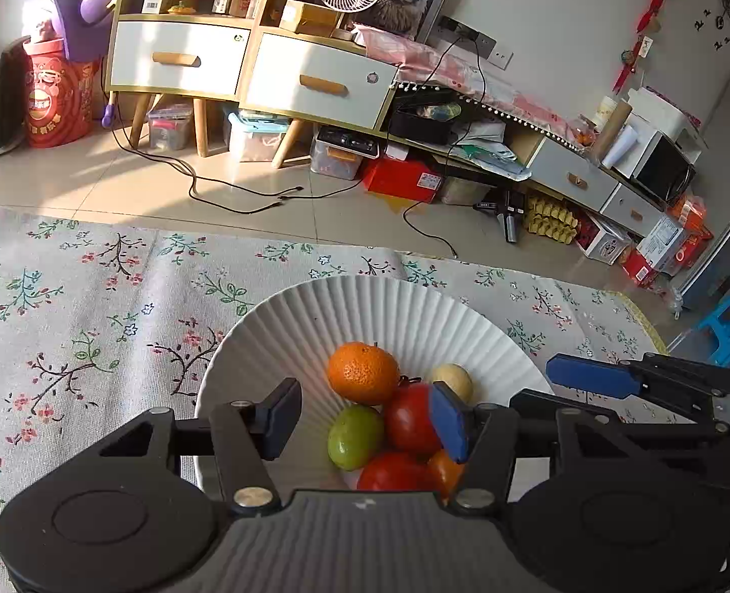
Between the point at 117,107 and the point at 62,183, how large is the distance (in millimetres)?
295

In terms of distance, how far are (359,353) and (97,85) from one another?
1249 millimetres

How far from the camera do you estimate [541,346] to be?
31.6 cm

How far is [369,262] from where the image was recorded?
0.988ft

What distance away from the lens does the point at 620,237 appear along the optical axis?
1.403 meters

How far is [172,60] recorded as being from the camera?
2.293ft

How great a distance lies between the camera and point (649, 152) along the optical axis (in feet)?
3.555

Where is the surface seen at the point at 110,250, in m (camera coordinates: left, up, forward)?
(0.182, 0.034, 0.223)

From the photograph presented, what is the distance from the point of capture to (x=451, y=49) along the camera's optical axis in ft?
3.268

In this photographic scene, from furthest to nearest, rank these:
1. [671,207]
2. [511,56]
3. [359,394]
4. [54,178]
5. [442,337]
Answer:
[671,207]
[511,56]
[54,178]
[442,337]
[359,394]

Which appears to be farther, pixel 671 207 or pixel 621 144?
pixel 671 207

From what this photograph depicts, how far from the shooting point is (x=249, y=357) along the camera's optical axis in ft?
0.560

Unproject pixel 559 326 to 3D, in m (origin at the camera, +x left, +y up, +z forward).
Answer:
(-0.199, -0.030, 0.347)

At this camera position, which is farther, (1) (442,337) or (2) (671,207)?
(2) (671,207)

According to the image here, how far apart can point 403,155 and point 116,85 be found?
848mm

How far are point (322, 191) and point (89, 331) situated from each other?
35.64 inches

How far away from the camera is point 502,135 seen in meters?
1.097

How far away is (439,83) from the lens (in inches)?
34.88

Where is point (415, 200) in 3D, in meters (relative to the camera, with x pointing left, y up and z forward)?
(-0.160, 0.306, 1.169)

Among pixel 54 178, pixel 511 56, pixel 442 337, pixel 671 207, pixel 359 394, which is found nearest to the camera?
pixel 359 394

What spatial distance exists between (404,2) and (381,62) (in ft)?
1.080

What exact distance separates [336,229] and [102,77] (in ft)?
3.033

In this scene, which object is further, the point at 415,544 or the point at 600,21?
the point at 600,21
